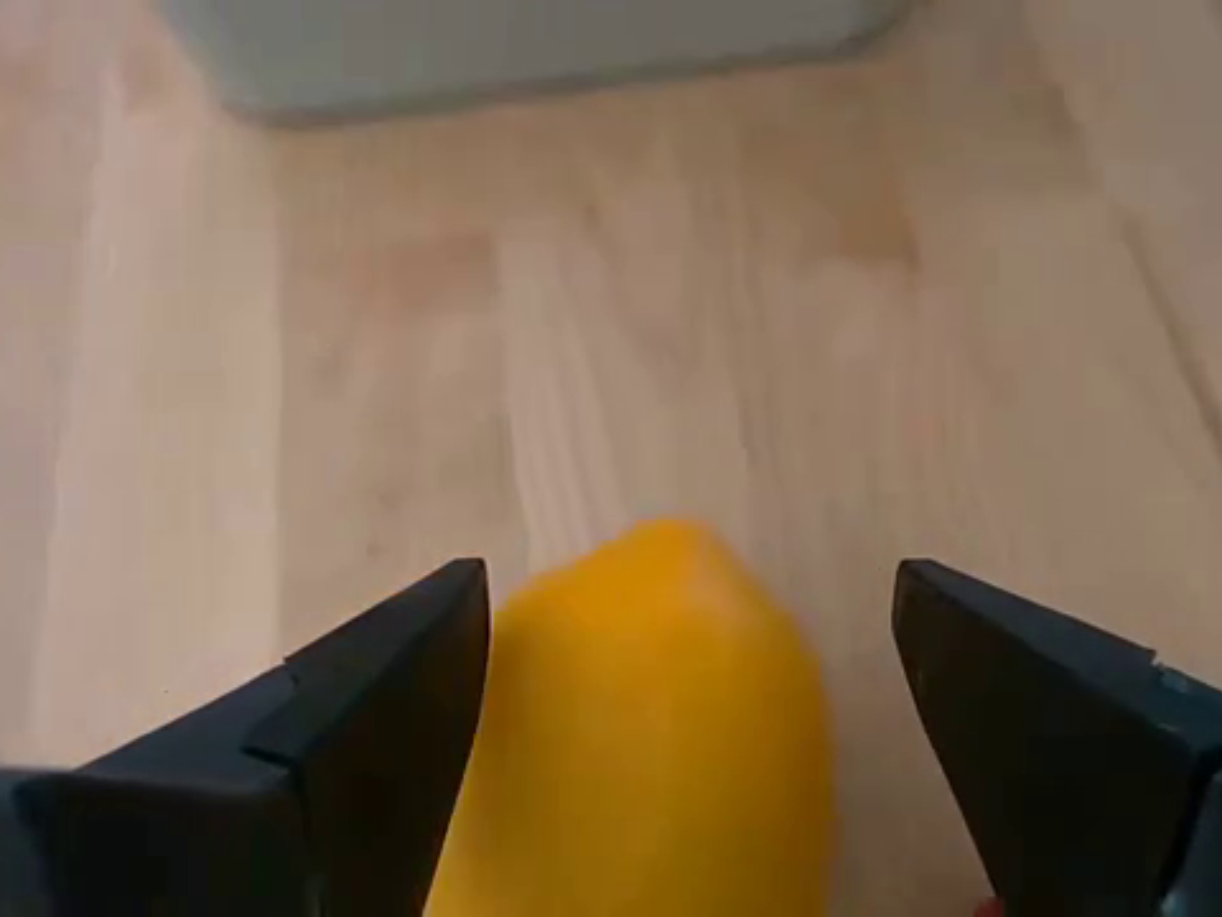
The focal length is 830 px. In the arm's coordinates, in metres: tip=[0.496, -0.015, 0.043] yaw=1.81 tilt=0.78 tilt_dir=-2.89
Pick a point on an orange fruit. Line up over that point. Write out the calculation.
Orange fruit: pixel (642, 727)
Spot straight below the gripper: (697, 617)
Gap right in the picture ≈ -0.007 m
Gap up in the picture ≈ -0.015 m
Picture right, in the arm's axes = (cos(yaw), sin(yaw)) = (cos(1.81), sin(1.81)) = (-0.237, 0.972)
Picture up, in the arm's axes = (-sin(yaw), cos(yaw)) = (-0.972, -0.237)
Move = gap right × picture right + gap up × picture up = -0.007 × (-0.237, 0.972) + (-0.015) × (-0.972, -0.237) = (0.016, -0.003) m
New position = tip + move = (0.496, -0.015) + (0.016, -0.003) = (0.512, -0.018) m
Length of the move = √(0.016² + (-0.003)²) = 0.016 m
Already lined up (within 0.02 m)? 0.016 < 0.02, so yes
